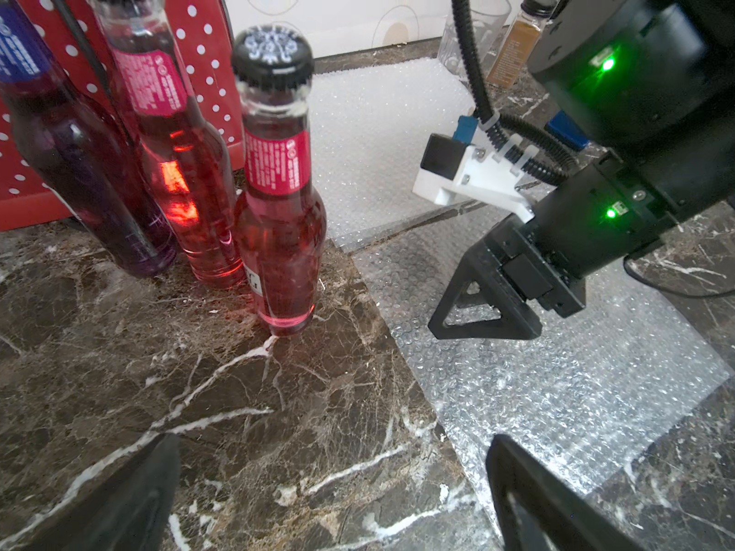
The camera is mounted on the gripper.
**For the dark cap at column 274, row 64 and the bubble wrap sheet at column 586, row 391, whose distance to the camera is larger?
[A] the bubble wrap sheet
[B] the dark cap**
[A]

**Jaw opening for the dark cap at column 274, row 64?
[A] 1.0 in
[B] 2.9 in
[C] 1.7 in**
[A]

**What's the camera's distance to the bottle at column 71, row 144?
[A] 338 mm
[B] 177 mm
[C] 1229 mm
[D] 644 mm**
[B]

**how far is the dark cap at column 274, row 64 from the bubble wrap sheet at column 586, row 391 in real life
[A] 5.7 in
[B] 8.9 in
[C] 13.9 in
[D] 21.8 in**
[C]

